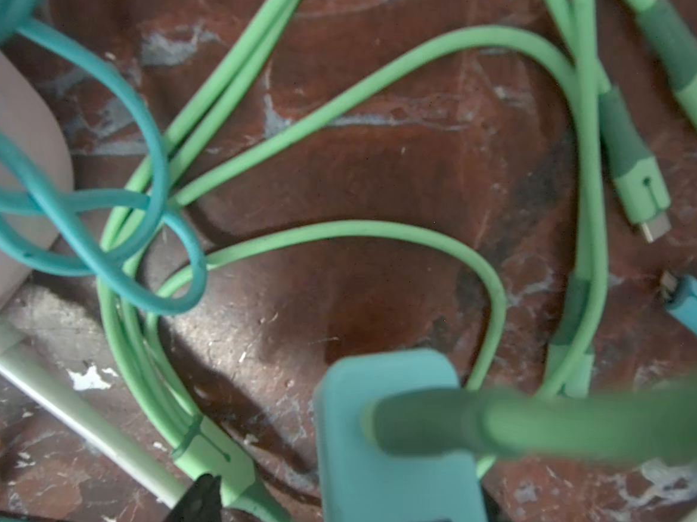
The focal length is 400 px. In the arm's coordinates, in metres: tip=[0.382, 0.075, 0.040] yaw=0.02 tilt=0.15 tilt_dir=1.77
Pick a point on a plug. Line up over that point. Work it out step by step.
Plug: pixel (403, 507)
Going straight down, the gripper lands at: (329, 403)
Offset right in the image ~ 0.013 m
Offset up in the image ~ 0.021 m (as if seen from straight overhead; perspective puts the point's pixel below the landing spot)
Image right, in the arm's axes = (cos(yaw), sin(yaw)) = (cos(0.02), sin(0.02)) = (1.000, 0.020)
Image up, in the arm's axes = (-sin(yaw), cos(yaw)) = (-0.020, 1.000)
Move = offset right * image right + offset up * image up = 0.013 * (1.000, 0.020) + 0.021 * (-0.020, 1.000) = (0.013, 0.021) m
Target = tip + move = (0.382, 0.075) + (0.013, 0.021) = (0.395, 0.096) m
Length of the move = sqrt(0.013**2 + 0.021**2) = 0.025 m
Lined up to begin with (within 0.02 m)? 0.025 >= 0.02, so no
